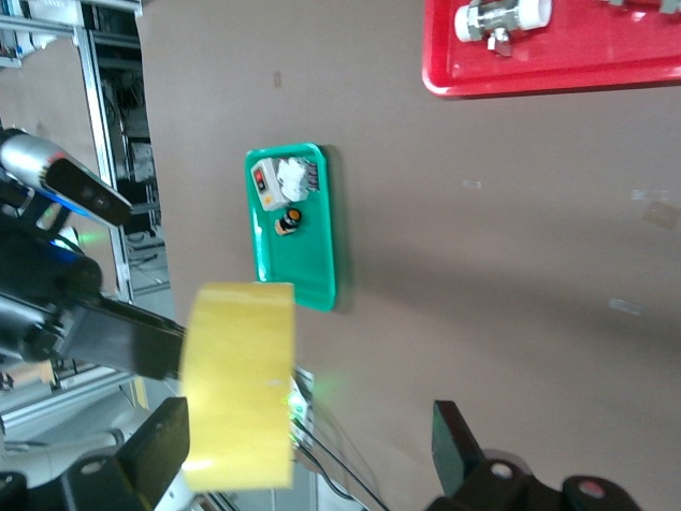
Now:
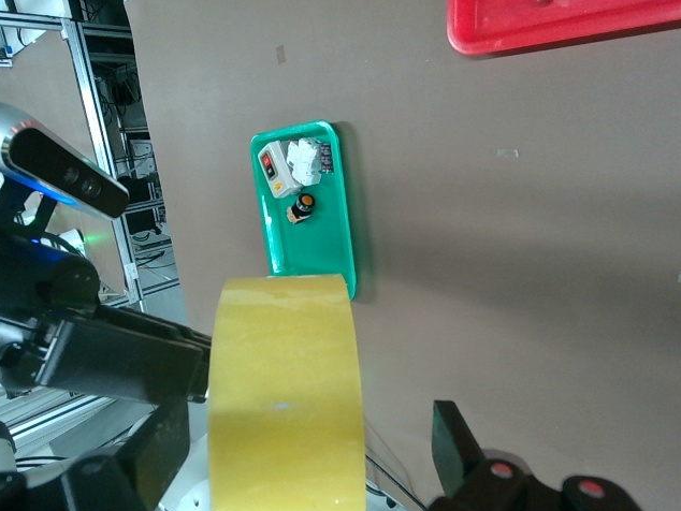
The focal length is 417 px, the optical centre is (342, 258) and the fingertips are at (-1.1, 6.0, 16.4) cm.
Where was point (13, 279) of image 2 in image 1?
[37, 273]
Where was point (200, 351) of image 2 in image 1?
[181, 338]
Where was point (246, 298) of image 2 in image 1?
[218, 302]
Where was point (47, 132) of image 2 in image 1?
[72, 159]
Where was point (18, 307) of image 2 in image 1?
[40, 295]
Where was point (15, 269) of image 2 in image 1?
[39, 266]
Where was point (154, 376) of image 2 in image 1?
[142, 355]
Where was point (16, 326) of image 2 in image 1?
[38, 310]
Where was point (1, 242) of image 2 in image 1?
[26, 242]
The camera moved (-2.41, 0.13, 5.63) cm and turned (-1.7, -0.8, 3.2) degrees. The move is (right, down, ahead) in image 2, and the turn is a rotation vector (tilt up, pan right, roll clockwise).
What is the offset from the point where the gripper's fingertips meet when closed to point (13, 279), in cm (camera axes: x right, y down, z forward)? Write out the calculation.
Same point in image 1: (37, 273)
Lens distortion: small
Without the rotation = (37, 273) rotated by (1.7, 0.8, -3.2) degrees = (47, 277)
Shift in x = 47 - 13 = 34 px
Pixels from centre = 47 - 342 = -295 px
Depth = (focal length × move right - pixels from centre × move ahead) / shift = (417 × (-2.41) - (-295) × 5.63) / 34 = (-1004.97 - (-1660.85)) / 34 = 655.88 / 34 = 19.3 cm
Right of the camera ≈ -15.4 cm
Down from the camera ≈ 1.0 cm
Offset = (right, down, depth) - fingertips = (-15.4, 1.0, 19.3) - (-1.1, 6.0, 16.4) = (-14.3, -5.0, 2.9) cm
If I closed now, would that point be between the fingertips? no
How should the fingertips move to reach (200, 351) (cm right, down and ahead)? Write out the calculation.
Same point in image 1: (181, 338)
Lens distortion: small
Without the rotation = (181, 338) rotated by (1.7, 0.8, -3.2) degrees = (193, 333)
Shift in y = 333 - 351 = -18 px
Pixels from centre = 333 - 258 = 75 px
Depth = (focal length × move down - pixels from centre × move ahead) / shift = (417 × 0.13 - 75 × 5.63) / (-18) = (54.21 - 422.25) / (-18) = -368.04 / (-18) = 20.4 cm
Right of the camera = (x - centre x) × depth / focal length = (200 - 342) × 20.4 / 417 = -6.9 cm
Down from the camera = (y - centre y) × depth / focal length = (351 - 258) × 20.4 / 417 = 4.5 cm
Offset = (right, down, depth) - fingertips = (-6.9, 4.5, 20.4) - (-1.1, 6.0, 16.4) = (-5.8, -1.5, 4.0) cm
If I closed now, would that point be between the fingertips? no
